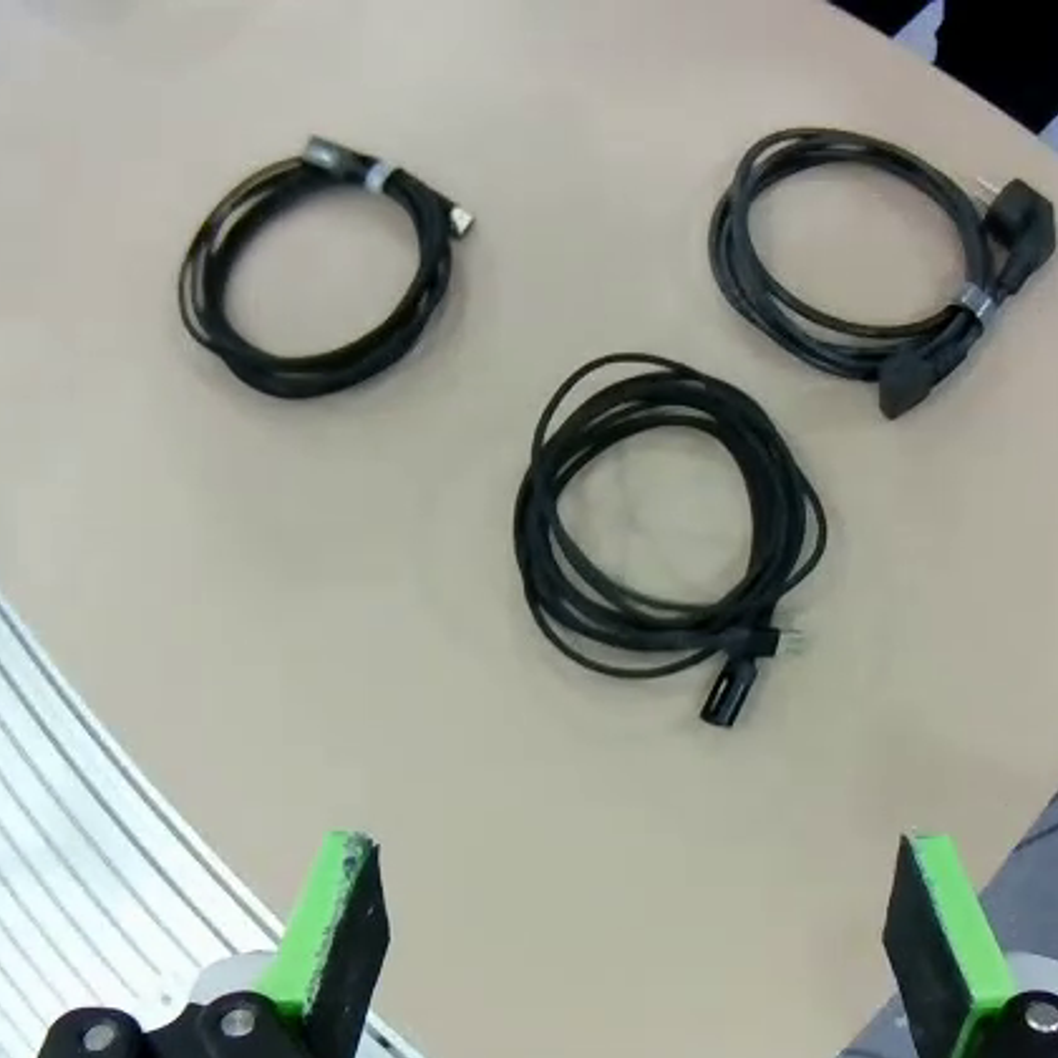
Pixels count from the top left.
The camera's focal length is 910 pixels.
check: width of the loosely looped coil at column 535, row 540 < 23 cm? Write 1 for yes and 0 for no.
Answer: 1
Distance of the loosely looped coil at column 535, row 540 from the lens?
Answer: ~41.5 cm
